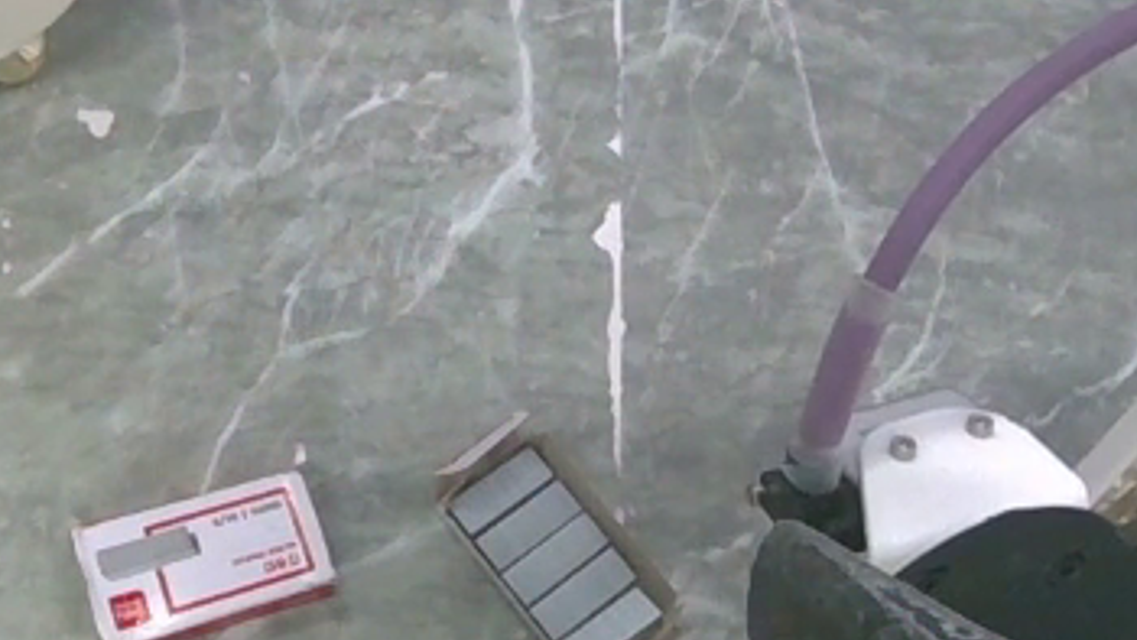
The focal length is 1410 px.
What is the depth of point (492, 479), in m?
0.43
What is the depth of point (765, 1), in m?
0.54
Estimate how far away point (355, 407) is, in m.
0.44
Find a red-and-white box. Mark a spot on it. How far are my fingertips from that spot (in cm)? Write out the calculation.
Where the fingertips would meet: at (348, 547), depth ≈ 14.9 cm
Red-and-white box: at (212, 560), depth ≈ 39.9 cm
Ahead = object depth − fingertip depth = 39.9 − 14.9 = 25.0 cm
Right of the fingertips ≈ -4.9 cm
Down from the fingertips ≈ 3.3 cm
Distance = √(ahead² + right² + down²) = √(25.0² + (-4.9)² + 3.3²) = 25.7 cm
